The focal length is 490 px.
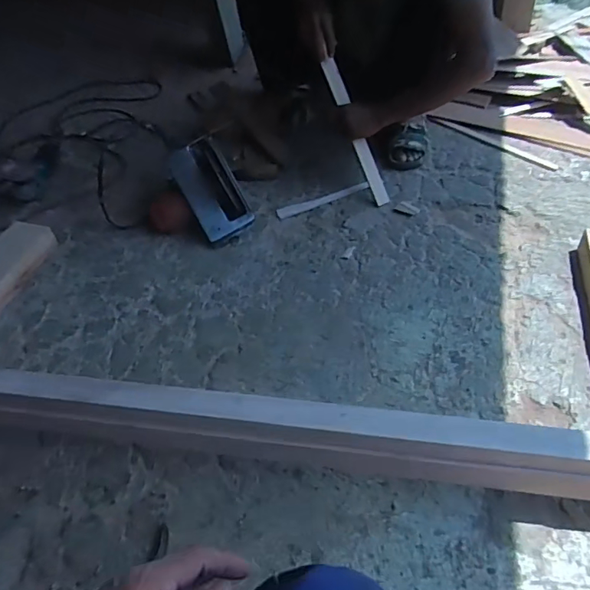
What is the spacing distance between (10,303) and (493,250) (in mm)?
1116

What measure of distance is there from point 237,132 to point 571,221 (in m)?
0.92

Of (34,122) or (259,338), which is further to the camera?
(34,122)

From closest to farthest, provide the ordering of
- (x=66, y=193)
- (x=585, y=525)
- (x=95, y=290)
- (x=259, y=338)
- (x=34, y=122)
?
(x=585, y=525) → (x=259, y=338) → (x=95, y=290) → (x=66, y=193) → (x=34, y=122)

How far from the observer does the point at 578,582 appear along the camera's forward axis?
2.293 ft

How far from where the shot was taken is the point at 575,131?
4.545 feet

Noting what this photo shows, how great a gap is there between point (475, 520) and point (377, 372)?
0.977 ft

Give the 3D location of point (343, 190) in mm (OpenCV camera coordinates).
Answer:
(131, -282, 1330)

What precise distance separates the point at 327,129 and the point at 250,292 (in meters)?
0.61

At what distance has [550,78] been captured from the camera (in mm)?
1489

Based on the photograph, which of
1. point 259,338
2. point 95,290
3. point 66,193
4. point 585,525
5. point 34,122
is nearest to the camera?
point 585,525

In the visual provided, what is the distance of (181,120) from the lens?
1.76m

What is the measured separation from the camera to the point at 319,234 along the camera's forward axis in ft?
4.01

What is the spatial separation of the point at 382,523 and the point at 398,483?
0.07m

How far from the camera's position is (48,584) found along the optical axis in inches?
29.06

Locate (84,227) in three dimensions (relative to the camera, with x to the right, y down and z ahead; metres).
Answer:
(-0.546, -0.176, 1.281)

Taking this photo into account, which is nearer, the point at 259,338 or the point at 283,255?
the point at 259,338

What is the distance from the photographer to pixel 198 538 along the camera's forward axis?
30.16 inches

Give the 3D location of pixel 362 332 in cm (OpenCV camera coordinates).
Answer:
(13.7, 7.6, 101.1)

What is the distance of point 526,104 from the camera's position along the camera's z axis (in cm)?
147.3

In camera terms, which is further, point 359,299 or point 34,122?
point 34,122

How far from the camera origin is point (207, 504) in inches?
31.58

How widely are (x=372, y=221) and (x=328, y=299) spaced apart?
11.04 inches
